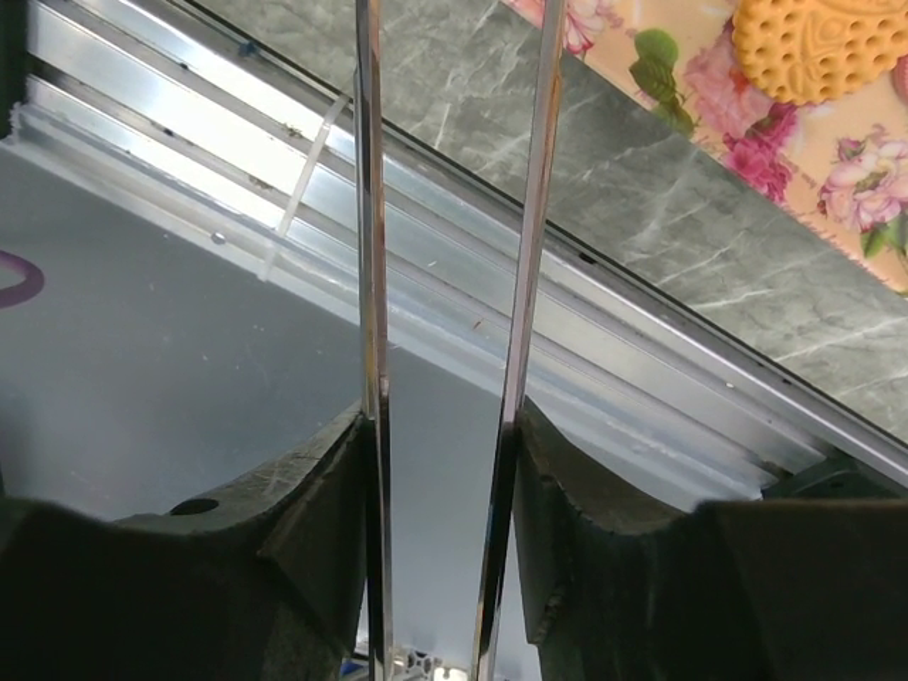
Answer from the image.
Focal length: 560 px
in this photo, which way does the golden embossed cookie located at (820, 50) have to slide to end up at the aluminium rail located at (596, 355): right or left?
=> Left.
If the tray located at (851, 185) stays put, which way does the aluminium rail located at (596, 355) go to reach it, right or left?
=> Right.
Down or up in the picture: which way must the tray located at (851, 185) go to end up at the aluminium rail located at (596, 355)?
=> Down.
Is the aluminium rail located at (596, 355) at a smaller or larger distance from the camera than the golden embossed cookie located at (820, 50)? Say closer or farther.
=> Farther.
I need the image direction: is the aluminium rail located at (596, 355) up or down from the golden embossed cookie located at (820, 50) in this shot?
=> Down.
